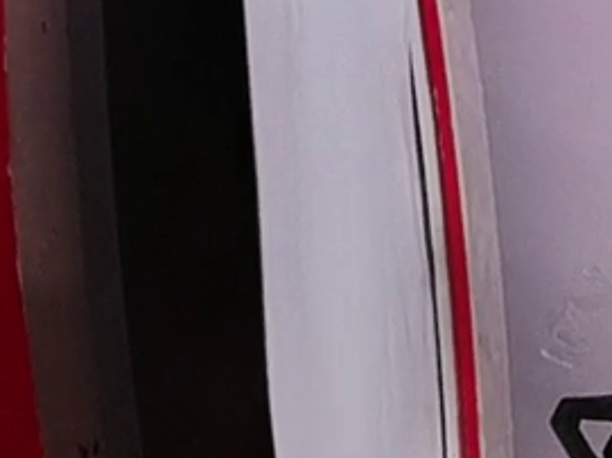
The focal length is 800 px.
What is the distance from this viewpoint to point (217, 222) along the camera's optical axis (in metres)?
0.179

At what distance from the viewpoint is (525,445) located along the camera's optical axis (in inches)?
28.23

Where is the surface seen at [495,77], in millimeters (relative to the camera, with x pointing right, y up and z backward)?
(175, 138, -711)

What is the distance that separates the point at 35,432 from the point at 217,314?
0.070 metres

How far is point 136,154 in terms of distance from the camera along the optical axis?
14.7 cm

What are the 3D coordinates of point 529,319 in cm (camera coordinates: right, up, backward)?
(20.5, -8.4, -71.2)

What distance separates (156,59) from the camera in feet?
0.519

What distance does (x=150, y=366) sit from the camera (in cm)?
14.5

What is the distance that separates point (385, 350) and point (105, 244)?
0.501ft

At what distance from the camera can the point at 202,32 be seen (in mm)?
179

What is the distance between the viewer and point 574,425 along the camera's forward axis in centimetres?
38.6

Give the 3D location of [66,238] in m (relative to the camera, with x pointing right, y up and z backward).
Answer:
(-0.037, -0.002, -0.121)

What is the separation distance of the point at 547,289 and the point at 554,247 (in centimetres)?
3.9

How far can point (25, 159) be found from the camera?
0.366ft

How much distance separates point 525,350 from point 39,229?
656mm

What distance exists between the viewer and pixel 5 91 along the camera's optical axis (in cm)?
10.8
